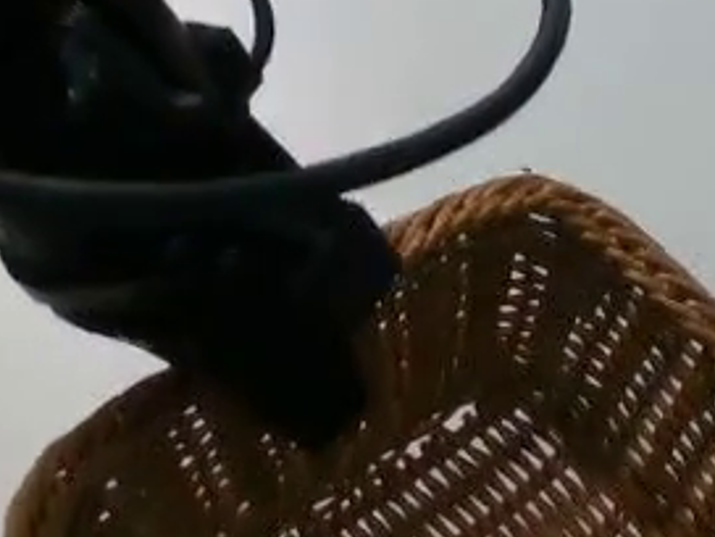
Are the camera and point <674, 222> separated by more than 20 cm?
yes
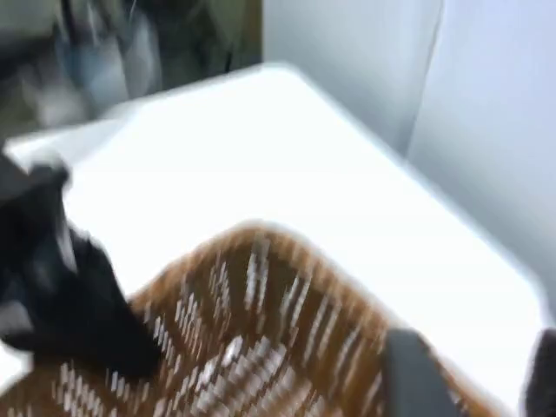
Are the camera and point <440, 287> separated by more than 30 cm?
yes
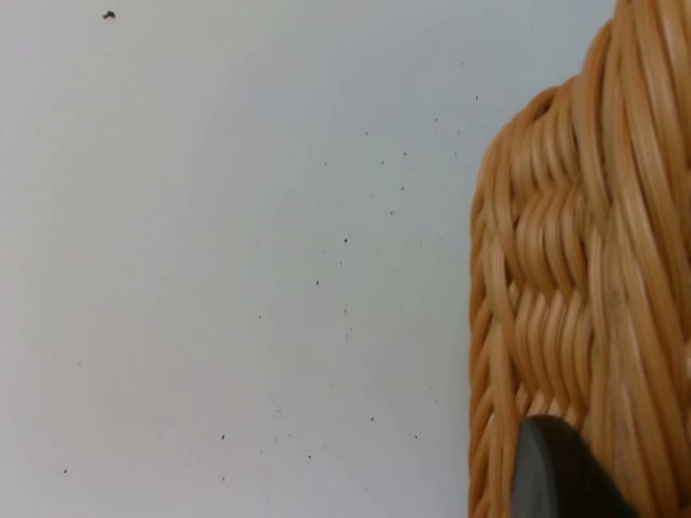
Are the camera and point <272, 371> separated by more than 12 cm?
yes
